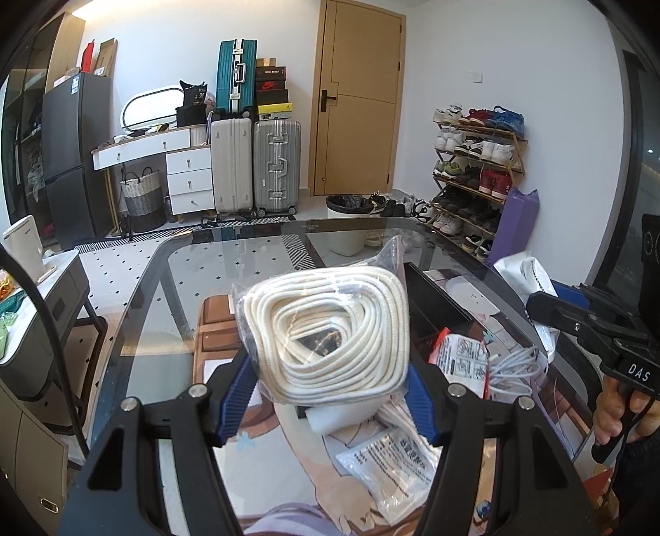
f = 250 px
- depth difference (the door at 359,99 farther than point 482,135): 2.5 feet
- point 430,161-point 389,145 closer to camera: point 430,161
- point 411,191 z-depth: 7.9 feet
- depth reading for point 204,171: 5.1 feet
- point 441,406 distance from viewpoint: 0.2 feet
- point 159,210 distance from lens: 5.4 feet
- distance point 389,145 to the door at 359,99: 2.0 feet
